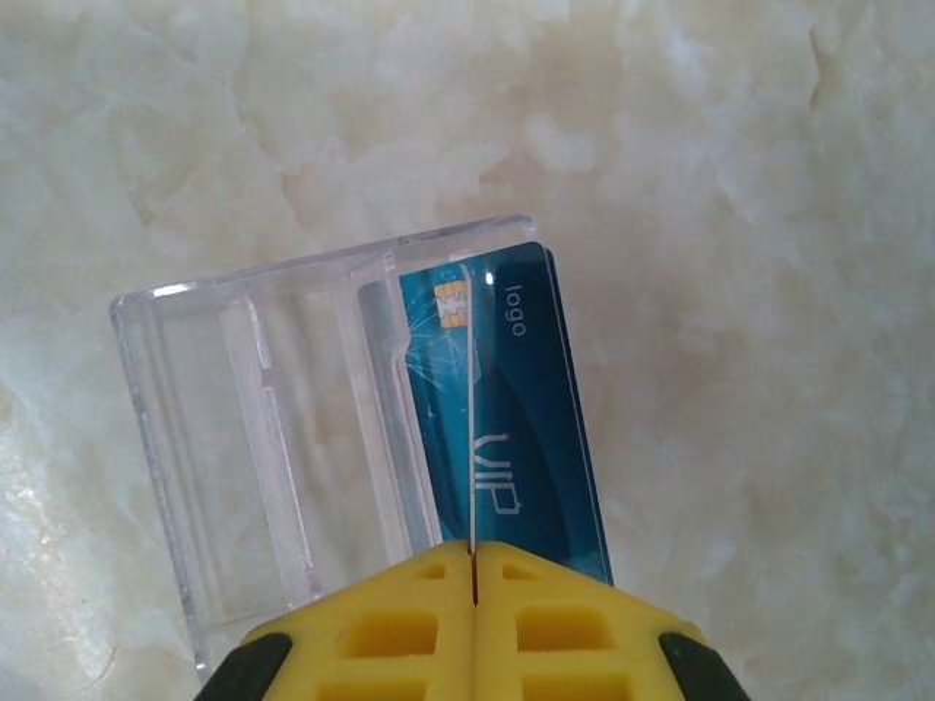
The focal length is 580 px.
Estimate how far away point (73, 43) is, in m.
0.171
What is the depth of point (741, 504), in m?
0.211
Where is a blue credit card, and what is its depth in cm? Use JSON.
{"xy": [536, 495], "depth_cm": 13.7}
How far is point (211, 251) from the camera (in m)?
0.180
